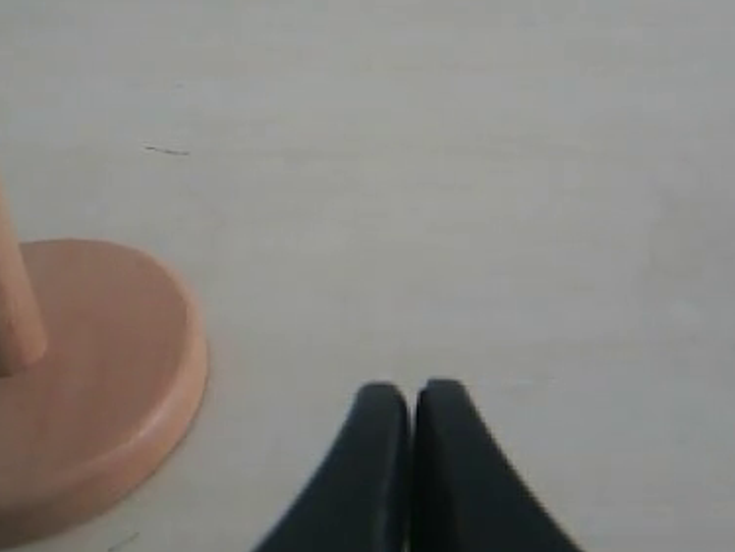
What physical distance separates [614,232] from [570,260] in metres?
0.027

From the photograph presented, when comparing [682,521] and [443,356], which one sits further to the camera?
[443,356]

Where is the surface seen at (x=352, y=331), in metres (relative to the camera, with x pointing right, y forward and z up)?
(-0.005, 0.370, -0.021)

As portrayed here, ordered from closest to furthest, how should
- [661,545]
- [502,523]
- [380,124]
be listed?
[502,523] < [661,545] < [380,124]

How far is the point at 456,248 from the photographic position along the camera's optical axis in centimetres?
40.4

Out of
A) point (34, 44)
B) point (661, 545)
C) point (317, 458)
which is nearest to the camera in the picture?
point (661, 545)

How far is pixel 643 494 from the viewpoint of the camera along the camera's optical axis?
0.307m

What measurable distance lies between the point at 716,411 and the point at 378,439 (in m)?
0.259

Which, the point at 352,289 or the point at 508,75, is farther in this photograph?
the point at 508,75

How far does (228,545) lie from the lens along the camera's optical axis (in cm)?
30.3

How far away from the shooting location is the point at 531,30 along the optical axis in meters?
0.555

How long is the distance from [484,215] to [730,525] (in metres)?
0.171

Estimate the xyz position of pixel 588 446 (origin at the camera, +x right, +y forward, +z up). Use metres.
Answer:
(0.073, 0.322, -0.056)

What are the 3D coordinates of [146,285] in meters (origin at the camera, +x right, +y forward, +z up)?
(-0.081, 0.362, -0.003)

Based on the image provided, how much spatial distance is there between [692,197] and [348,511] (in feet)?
1.210

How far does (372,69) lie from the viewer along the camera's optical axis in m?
0.529

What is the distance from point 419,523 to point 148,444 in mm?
232

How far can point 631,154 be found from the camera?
451 millimetres

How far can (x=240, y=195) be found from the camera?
0.443 metres

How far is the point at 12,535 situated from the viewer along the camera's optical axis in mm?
304

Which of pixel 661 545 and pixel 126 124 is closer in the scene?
pixel 661 545

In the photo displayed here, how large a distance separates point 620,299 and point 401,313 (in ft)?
0.279

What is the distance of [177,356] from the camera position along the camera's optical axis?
13.22 inches
